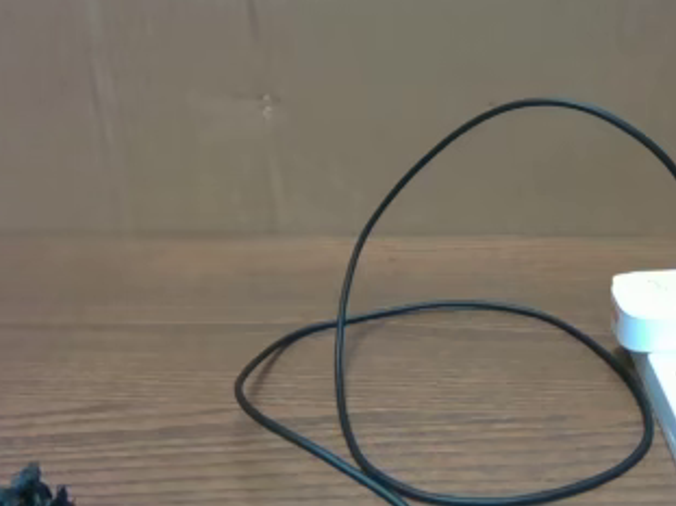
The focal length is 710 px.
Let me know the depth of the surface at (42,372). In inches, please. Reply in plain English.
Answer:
The distance between the lens and the surface at (42,372) is 19.1 inches.
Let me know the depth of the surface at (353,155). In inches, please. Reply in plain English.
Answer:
The distance between the lens and the surface at (353,155) is 24.8 inches.
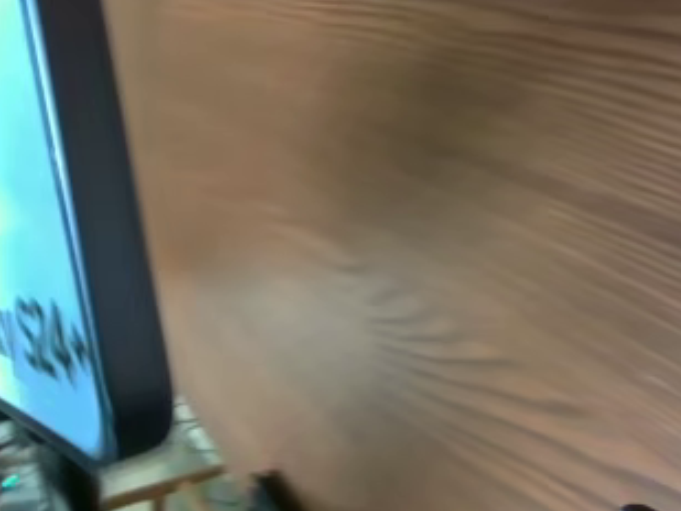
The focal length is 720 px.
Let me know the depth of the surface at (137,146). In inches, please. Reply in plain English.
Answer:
The distance between the lens and the surface at (137,146) is 33.0 inches.
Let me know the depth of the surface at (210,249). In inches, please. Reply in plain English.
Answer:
The distance between the lens and the surface at (210,249) is 26.0 inches.
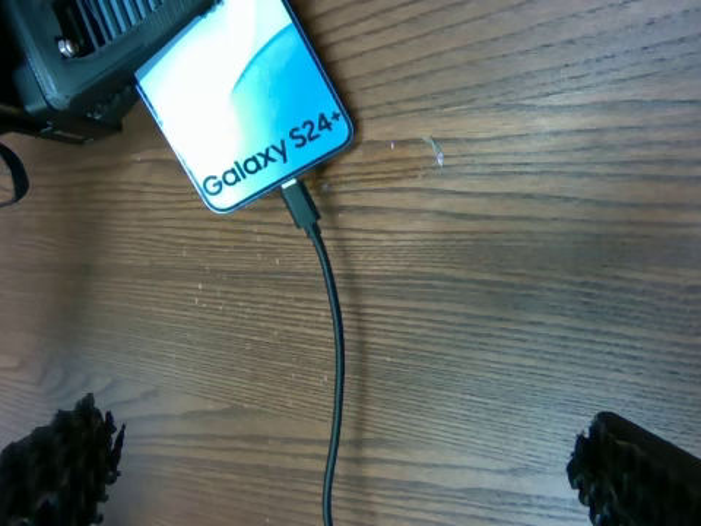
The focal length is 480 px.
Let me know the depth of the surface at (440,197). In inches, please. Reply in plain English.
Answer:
The distance between the lens and the surface at (440,197) is 8.3 inches.
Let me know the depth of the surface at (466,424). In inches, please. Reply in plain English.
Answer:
The distance between the lens and the surface at (466,424) is 9.0 inches.
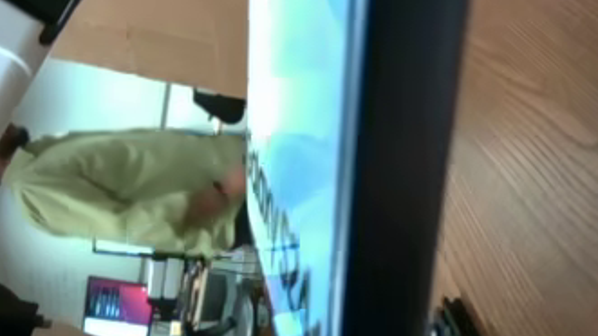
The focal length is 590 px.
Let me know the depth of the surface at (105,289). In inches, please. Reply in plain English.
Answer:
The distance between the lens and the surface at (105,289) is 164.6 inches.
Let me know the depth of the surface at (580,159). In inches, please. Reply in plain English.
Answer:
The distance between the lens and the surface at (580,159) is 16.7 inches.
